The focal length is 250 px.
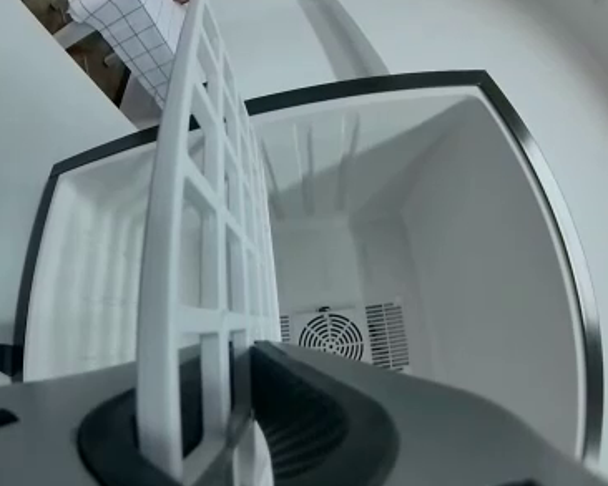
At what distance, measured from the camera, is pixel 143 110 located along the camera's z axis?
3.755ft

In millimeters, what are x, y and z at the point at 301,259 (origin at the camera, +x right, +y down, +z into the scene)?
(-3, 23, 353)

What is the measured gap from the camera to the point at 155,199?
0.195ft

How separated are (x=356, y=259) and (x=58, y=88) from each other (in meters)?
0.494

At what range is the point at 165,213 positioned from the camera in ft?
0.192

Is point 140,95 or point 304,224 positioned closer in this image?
point 304,224

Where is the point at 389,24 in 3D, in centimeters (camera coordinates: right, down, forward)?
(48.3, -104.3, 98.8)

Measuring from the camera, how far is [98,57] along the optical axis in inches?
39.15

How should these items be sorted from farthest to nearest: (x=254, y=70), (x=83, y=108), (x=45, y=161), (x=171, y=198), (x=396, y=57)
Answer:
(x=254, y=70), (x=396, y=57), (x=83, y=108), (x=45, y=161), (x=171, y=198)

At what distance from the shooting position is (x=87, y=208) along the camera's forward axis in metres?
0.208

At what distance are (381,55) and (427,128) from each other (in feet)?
3.303

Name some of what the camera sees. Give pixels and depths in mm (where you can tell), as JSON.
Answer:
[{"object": "fan grille", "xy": [344, 337], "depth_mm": 317}, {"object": "shelf", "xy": [195, 219]}]

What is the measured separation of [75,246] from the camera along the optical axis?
7.55 inches

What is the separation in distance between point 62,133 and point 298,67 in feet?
3.938

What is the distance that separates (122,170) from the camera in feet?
0.622

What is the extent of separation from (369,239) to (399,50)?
41.26 inches

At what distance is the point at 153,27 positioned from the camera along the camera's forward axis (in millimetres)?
479
